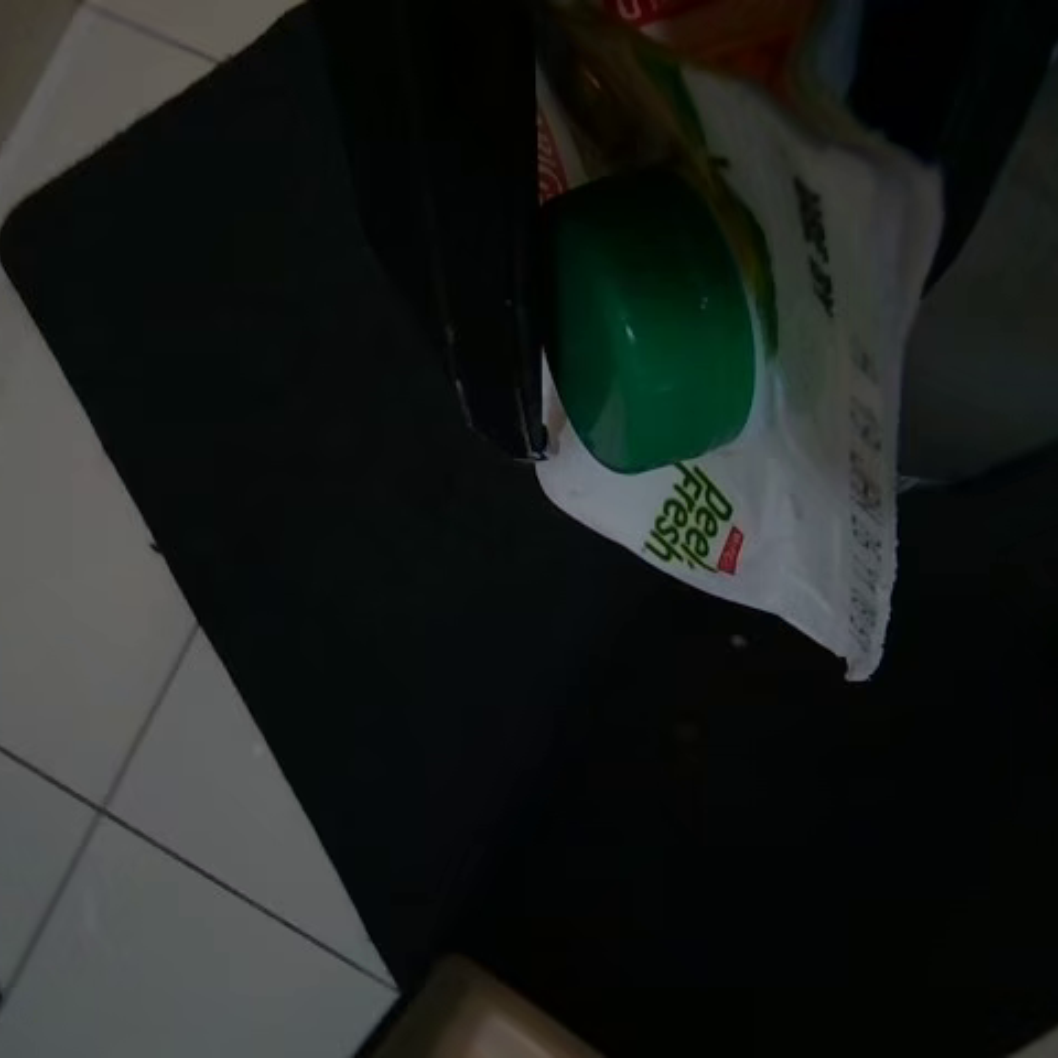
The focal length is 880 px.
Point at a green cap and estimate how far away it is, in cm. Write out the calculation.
Position in the image: (653, 320)
Opposite edges: (602, 180), (688, 458)
Size in the image = sqrt((688 - 602)^2 + (458 - 180)^2) = 291 px
Actual size: about 2.6 cm
Depth = focal length * actual size / size in the image = 880 * 2.6 / 291 = 7.9 cm
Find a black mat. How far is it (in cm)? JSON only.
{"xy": [415, 664], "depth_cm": 67.9}
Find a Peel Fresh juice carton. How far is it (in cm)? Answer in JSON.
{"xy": [743, 422], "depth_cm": 8.3}
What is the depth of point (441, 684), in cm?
67.5
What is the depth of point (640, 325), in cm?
7.2
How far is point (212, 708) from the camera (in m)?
0.700
